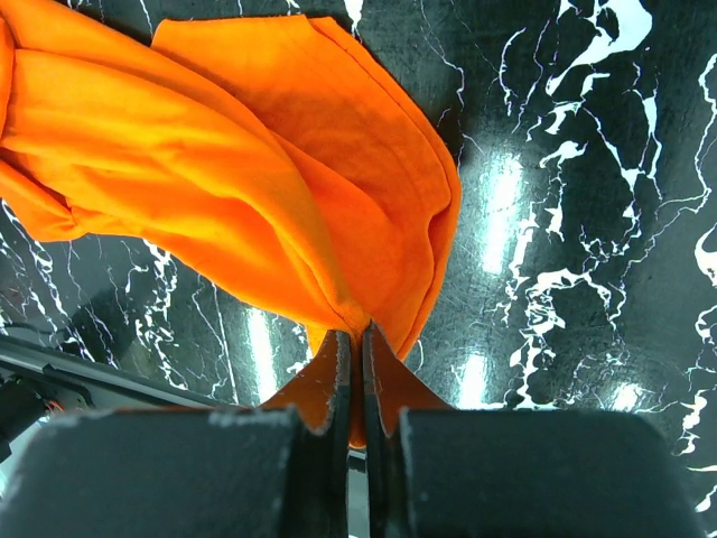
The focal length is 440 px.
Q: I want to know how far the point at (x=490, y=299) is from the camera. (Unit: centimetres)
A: 28.9 centimetres.
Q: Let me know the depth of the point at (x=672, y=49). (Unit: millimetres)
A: 195 millimetres.
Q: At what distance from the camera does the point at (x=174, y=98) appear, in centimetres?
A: 25.7 centimetres.
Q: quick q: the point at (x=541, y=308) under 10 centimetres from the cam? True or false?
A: False.
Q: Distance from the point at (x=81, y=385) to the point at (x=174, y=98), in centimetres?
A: 43.6 centimetres.
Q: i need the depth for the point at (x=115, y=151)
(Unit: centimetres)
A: 27.8 centimetres.
